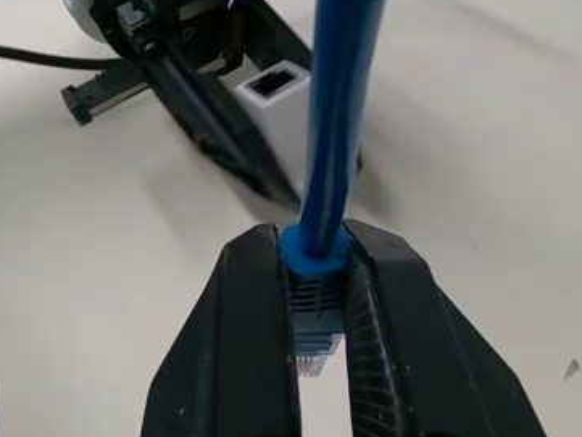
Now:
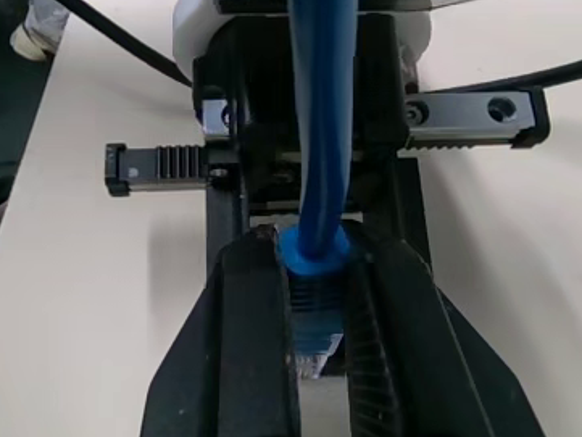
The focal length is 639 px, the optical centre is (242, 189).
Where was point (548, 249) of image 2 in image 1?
hidden
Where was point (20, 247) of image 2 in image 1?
out of view
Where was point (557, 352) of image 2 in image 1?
[359, 182]
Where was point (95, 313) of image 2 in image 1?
[68, 287]
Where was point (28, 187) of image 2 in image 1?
out of view
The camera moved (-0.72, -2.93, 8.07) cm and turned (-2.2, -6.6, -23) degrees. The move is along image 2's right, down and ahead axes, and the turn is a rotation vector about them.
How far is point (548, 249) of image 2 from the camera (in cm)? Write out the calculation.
In image 1: hidden, so can't triangulate
Depth: about 18.0 cm
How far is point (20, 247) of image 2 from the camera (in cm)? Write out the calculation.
In image 1: out of view, so can't triangulate
Depth: about 19.5 cm
